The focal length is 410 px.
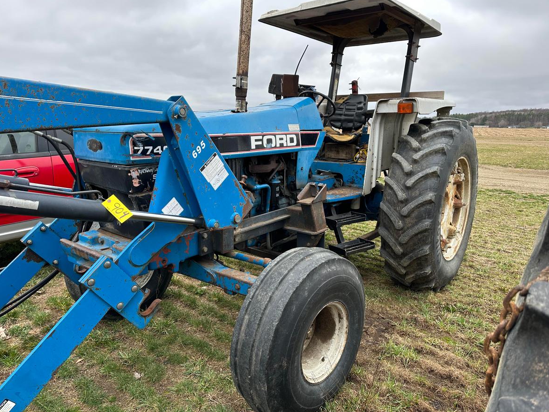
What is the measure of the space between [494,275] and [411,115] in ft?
6.12

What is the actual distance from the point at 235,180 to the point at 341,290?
883 millimetres

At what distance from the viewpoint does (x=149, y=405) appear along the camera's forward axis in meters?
2.35

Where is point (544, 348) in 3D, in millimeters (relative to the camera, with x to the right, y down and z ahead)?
(588, 310, 891)

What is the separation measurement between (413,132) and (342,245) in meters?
1.23

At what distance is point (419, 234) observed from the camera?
3.22 metres

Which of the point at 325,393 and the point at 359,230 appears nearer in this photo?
the point at 325,393

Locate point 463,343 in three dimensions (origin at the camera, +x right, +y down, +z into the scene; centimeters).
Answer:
(137, 100, 296)

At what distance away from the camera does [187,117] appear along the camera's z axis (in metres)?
2.10

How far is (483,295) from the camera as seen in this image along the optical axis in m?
3.72

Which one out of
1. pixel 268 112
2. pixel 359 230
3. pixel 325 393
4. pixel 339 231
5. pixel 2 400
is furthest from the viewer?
pixel 359 230

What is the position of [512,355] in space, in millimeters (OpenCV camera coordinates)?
(542, 341, 933)

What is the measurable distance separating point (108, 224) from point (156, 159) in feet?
2.09

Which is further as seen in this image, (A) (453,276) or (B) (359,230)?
(B) (359,230)

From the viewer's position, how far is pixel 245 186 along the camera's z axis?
3.08 m

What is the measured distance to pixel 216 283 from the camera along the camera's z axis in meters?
2.51

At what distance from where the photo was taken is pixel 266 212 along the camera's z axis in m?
3.35

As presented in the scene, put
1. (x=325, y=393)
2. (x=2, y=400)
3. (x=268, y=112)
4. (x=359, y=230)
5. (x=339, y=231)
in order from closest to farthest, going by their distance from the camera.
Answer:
(x=2, y=400)
(x=325, y=393)
(x=268, y=112)
(x=339, y=231)
(x=359, y=230)

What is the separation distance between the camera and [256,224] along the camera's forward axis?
3.01 meters

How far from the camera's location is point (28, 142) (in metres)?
4.31

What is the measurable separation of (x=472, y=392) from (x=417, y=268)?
44.3 inches

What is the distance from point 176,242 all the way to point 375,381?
4.91ft

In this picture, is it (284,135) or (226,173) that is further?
(284,135)
